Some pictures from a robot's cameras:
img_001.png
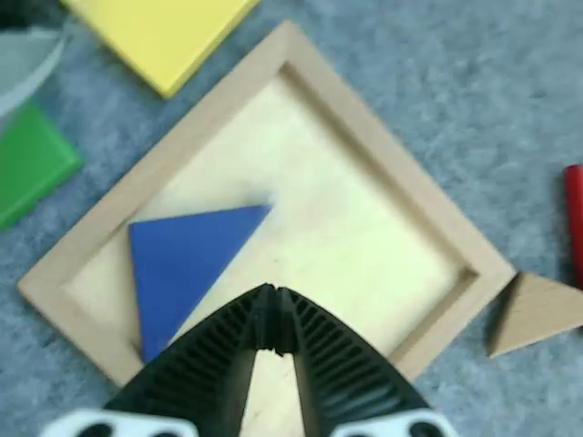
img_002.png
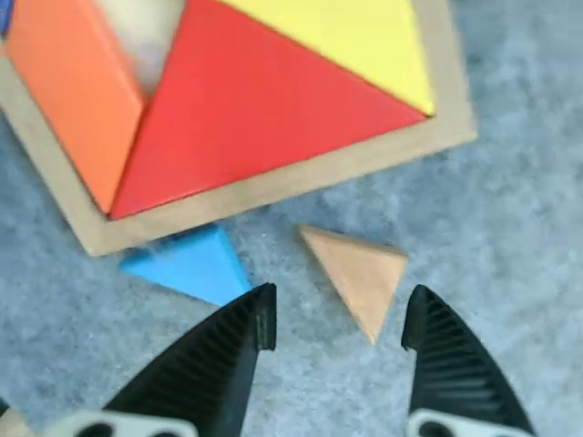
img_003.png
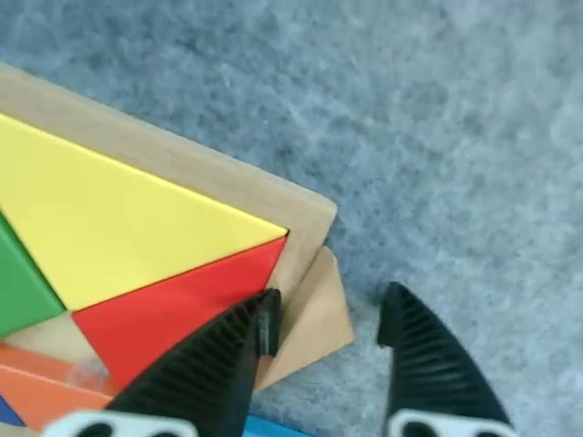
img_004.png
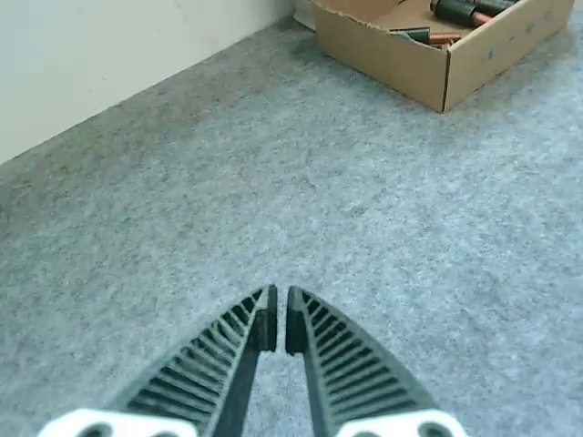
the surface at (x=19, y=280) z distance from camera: 28.0 cm
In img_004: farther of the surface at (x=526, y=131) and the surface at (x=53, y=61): the surface at (x=53, y=61)
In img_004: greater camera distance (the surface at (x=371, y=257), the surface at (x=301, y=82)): the surface at (x=301, y=82)
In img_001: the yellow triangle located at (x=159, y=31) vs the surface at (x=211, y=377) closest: the surface at (x=211, y=377)
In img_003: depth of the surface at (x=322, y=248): 11.5 cm
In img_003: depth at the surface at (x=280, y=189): 10.6 cm
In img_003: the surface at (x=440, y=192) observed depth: 11.2 cm
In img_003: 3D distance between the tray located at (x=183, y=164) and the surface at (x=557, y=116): 9.5 cm
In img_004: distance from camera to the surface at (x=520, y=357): 18.8 cm
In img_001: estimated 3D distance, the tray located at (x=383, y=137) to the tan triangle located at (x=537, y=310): 8.7 cm
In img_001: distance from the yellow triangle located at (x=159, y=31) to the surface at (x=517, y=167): 13.7 cm
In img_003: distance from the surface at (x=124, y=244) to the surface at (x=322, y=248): 5.3 cm
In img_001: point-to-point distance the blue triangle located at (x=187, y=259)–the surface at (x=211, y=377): 6.1 cm
